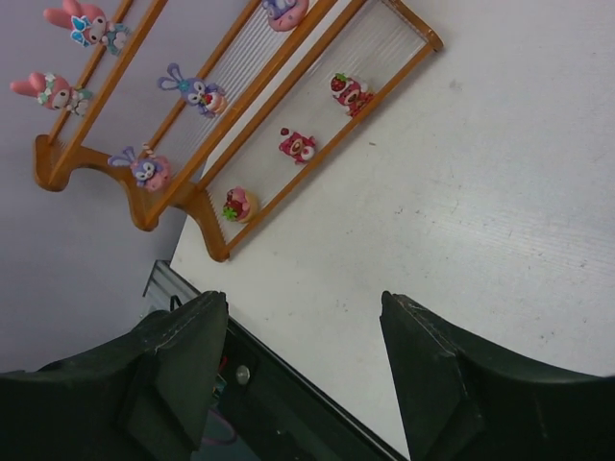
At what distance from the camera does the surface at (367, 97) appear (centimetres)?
That's 53.6cm.
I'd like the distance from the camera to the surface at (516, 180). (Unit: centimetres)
41.1cm.
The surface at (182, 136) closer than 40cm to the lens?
no
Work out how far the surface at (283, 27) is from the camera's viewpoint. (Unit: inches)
Close to 17.7in.
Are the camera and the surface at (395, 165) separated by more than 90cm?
no
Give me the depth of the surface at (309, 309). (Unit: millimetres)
559mm from the camera.
